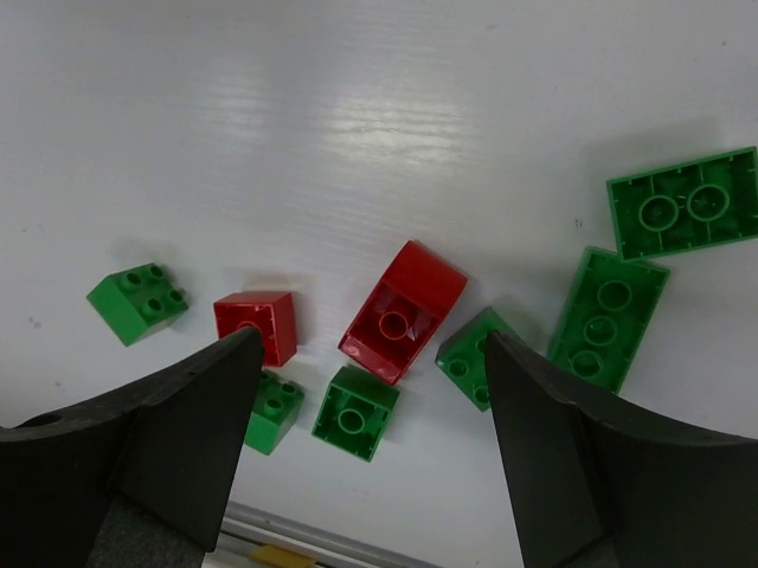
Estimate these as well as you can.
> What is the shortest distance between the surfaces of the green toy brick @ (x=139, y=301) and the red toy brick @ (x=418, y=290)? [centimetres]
~8.8 cm
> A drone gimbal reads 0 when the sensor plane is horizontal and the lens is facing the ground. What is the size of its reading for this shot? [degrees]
~21 deg
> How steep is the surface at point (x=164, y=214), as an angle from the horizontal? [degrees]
~0 deg
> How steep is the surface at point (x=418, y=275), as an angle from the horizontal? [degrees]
~44 deg
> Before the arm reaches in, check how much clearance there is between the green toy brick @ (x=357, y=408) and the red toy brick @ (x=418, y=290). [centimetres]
~1.0 cm
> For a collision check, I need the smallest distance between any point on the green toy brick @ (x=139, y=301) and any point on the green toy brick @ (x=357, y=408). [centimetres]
~8.6 cm
